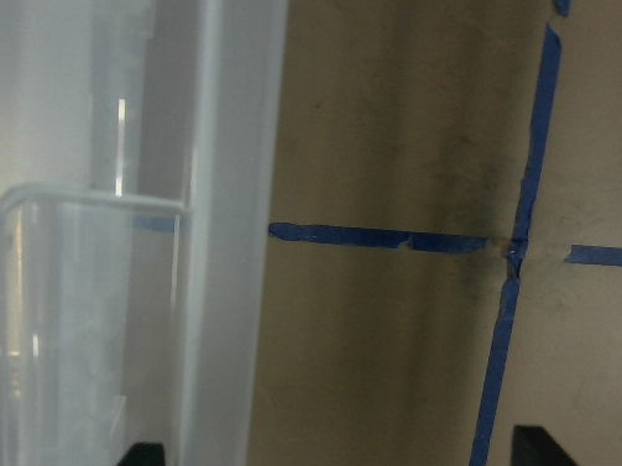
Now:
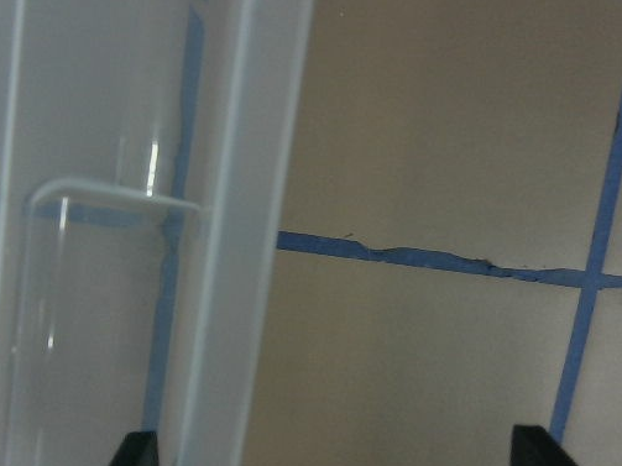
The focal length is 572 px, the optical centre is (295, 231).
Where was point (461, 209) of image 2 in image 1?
out of view
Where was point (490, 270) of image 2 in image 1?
out of view
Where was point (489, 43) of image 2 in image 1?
out of view
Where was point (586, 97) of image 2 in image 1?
out of view
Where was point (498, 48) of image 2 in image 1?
out of view
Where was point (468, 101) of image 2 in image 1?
out of view
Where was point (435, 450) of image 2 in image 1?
out of view
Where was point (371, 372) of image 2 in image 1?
out of view
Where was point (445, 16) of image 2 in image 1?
out of view
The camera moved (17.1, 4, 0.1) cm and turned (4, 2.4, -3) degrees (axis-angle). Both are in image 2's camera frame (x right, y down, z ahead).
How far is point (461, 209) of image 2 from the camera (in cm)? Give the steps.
Match in image 1: out of view, so can't triangulate
Depth ≈ 31.6 cm
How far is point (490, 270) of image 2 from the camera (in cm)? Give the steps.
Match in image 1: out of view, so can't triangulate
Depth ≈ 32.3 cm
